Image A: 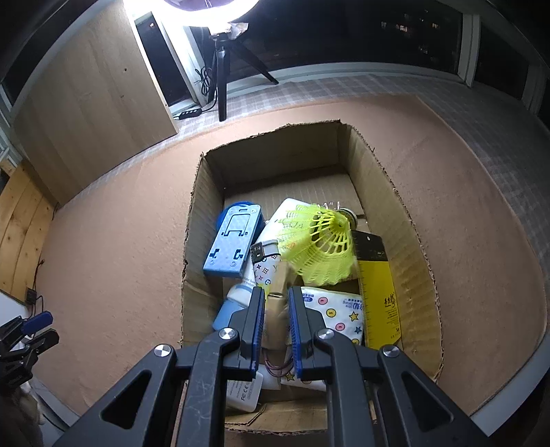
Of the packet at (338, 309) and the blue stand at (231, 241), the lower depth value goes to the packet.
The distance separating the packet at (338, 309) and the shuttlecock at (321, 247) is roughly 5.0 cm.
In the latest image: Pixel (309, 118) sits 31.2 cm from the camera.
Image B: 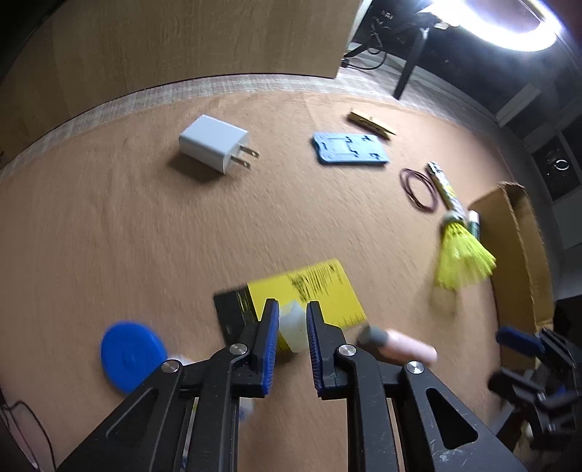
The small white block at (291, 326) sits 10.6 cm from the camera.
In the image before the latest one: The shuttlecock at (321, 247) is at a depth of 16.3 cm.
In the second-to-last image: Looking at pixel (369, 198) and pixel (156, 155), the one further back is pixel (156, 155).
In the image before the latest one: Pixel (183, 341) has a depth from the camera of 12.2 cm.
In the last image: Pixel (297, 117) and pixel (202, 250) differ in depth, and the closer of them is pixel (202, 250).
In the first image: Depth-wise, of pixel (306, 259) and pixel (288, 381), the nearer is pixel (288, 381).
